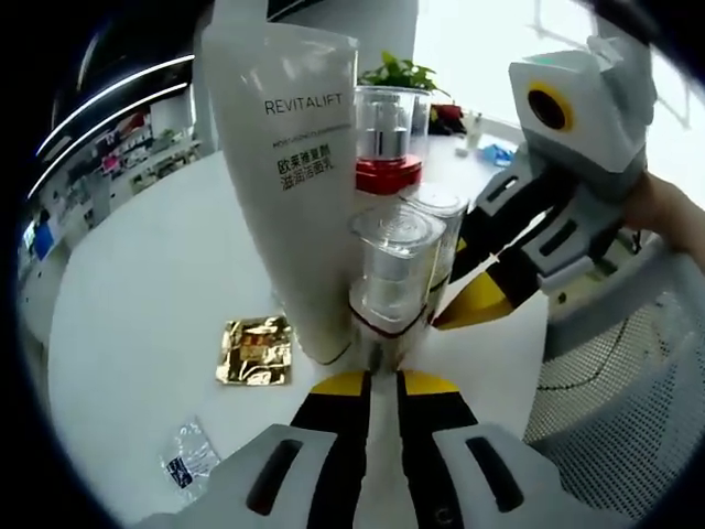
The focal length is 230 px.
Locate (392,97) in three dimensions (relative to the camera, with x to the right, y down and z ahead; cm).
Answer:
(0.7, -7.3, 7.9)

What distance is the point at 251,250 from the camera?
0.252 meters

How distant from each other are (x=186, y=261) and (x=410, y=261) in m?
0.305

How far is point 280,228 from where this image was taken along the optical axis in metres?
0.066

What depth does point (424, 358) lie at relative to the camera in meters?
0.167

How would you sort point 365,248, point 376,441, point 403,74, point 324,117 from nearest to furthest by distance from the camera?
point 324,117, point 365,248, point 376,441, point 403,74

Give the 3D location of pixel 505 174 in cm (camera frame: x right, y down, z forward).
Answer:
(8.6, -6.4, 12.9)

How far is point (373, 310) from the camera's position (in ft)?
0.298

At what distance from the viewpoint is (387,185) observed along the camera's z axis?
0.317 feet

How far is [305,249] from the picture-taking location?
0.077 meters

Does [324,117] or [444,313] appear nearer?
[324,117]

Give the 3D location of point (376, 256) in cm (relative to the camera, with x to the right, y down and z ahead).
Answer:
(0.0, -0.5, 7.8)

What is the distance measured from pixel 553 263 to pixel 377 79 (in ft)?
3.130

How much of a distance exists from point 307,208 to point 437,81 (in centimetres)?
233.6

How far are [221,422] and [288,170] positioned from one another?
0.170 metres

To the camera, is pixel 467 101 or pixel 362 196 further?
pixel 467 101

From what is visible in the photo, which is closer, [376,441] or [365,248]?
[365,248]

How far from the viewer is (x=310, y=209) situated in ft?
0.234

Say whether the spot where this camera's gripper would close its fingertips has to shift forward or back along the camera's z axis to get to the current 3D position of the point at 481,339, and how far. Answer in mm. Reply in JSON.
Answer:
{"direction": "forward", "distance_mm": 54}

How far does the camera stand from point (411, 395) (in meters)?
0.086

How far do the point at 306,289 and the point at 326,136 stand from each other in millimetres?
56

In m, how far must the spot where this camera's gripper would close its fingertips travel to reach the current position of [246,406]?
0.101

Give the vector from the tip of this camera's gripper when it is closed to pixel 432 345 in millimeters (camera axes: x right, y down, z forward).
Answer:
(48, 8, 51)

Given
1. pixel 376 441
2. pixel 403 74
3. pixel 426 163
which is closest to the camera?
pixel 376 441

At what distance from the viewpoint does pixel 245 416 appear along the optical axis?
0.122 meters

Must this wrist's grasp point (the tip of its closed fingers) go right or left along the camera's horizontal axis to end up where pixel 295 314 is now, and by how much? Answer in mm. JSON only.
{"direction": "left", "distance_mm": 32}

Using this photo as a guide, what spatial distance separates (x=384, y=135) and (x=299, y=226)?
0.056 meters
